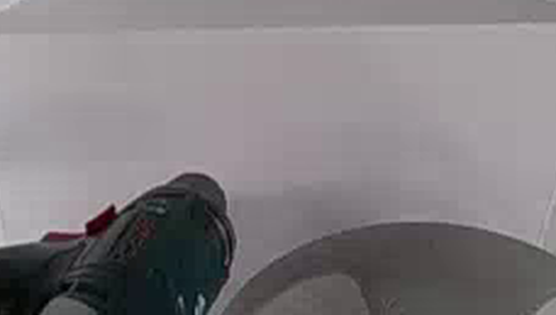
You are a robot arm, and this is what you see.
[INFO] est. distance the spot at (210, 35) to the spot at (427, 230) (centimetres): 17.3
[INFO] depth at the spot at (84, 208) (centimetres): 37.3
[INFO] measured distance the spot at (252, 13) to the spot at (84, 208) (centimetres): 18.5
[INFO] camera depth of the spot at (210, 35) (centimetres): 32.4
[INFO] sensor-to-spot at (81, 159) distance (centimetres): 35.5
